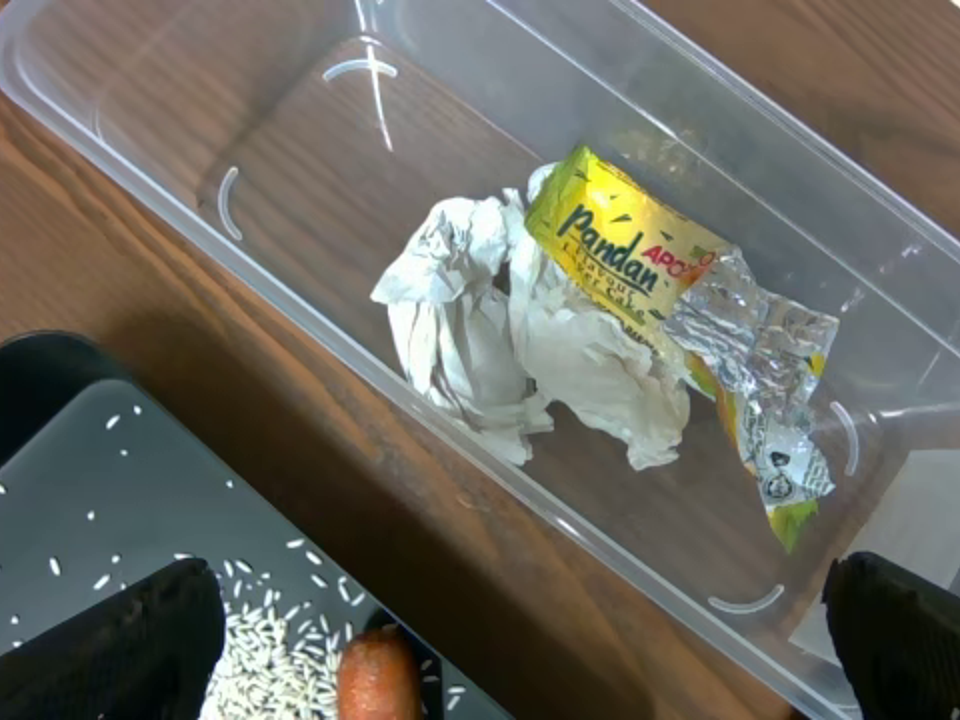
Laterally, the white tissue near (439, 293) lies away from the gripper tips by 2.7cm to the left.
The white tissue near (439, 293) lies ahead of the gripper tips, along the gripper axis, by 13.6cm.
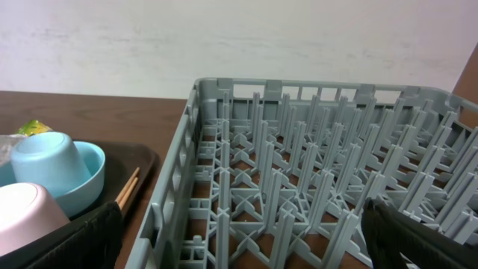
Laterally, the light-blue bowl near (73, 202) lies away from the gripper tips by 18.8cm to the left.
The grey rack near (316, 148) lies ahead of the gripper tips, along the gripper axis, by 19.1cm.
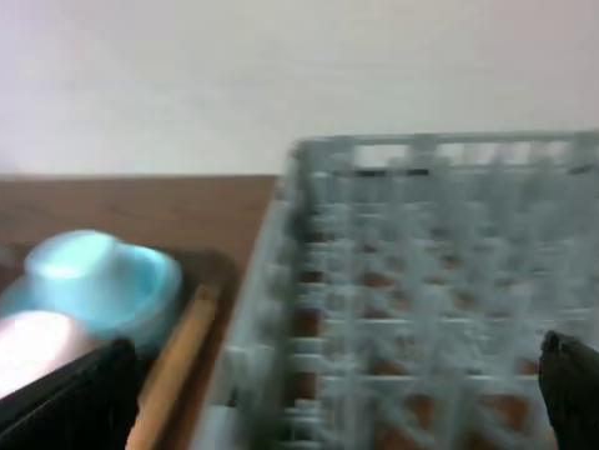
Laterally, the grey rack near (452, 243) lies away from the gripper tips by 12.5cm to the right.
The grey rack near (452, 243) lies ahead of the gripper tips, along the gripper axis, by 30.7cm.
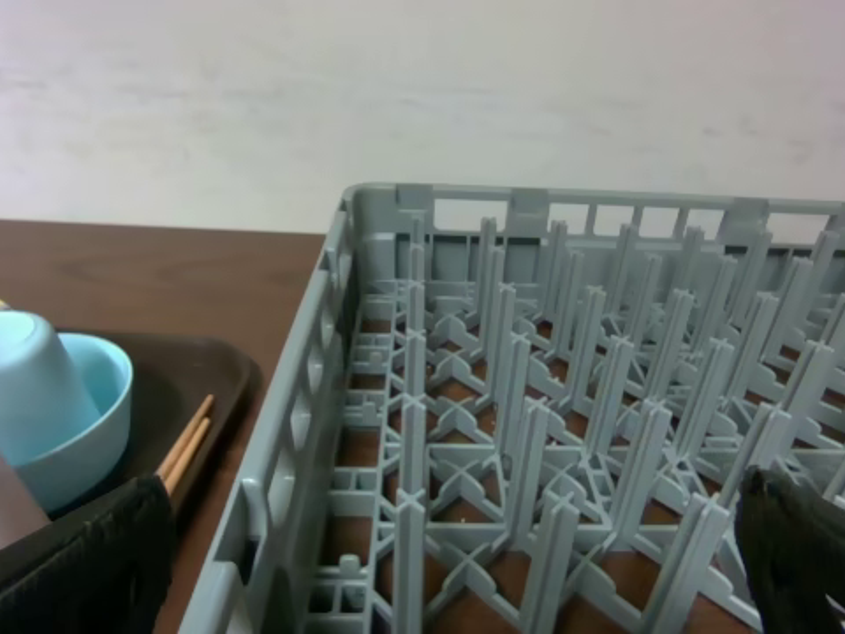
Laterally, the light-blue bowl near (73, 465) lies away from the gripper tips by 18.4cm to the left.
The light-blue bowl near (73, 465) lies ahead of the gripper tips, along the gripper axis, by 15.2cm.
